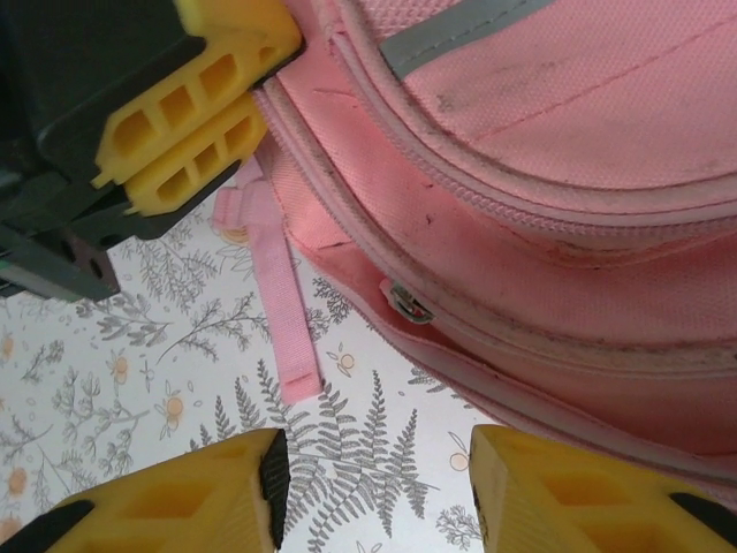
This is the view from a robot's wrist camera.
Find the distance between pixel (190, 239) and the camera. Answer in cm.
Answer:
29.6
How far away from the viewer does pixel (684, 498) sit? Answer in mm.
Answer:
61
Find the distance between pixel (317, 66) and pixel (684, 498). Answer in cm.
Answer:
11.6
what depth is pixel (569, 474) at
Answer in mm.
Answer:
70
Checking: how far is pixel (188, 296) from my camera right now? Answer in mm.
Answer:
290
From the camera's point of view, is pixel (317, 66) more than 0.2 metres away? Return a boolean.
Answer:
False
